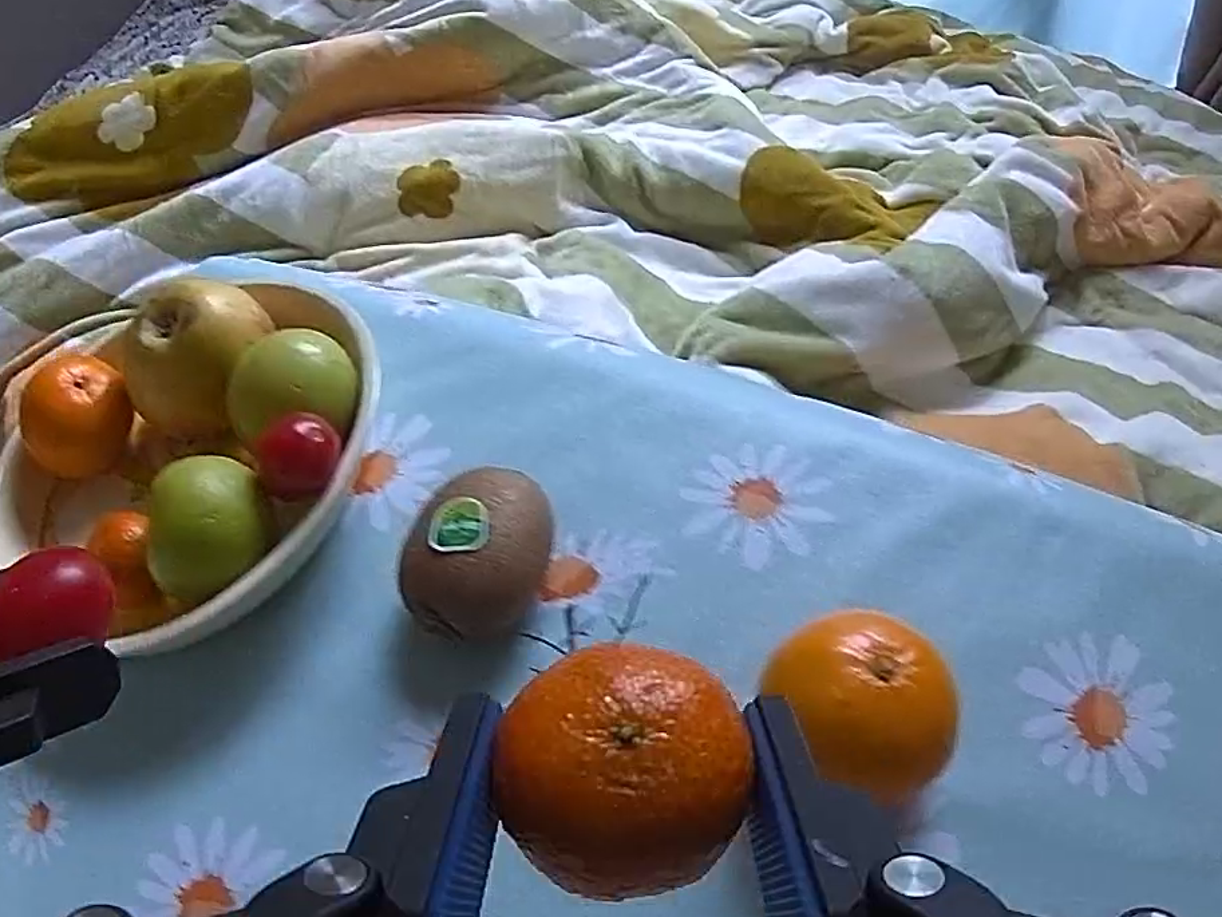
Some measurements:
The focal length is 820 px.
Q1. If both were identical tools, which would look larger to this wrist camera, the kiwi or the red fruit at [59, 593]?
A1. the red fruit

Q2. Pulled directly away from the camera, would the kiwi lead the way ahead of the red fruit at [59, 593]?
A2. yes

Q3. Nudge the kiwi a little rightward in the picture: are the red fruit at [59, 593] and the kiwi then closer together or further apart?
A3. further apart

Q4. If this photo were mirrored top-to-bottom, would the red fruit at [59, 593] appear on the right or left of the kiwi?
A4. left

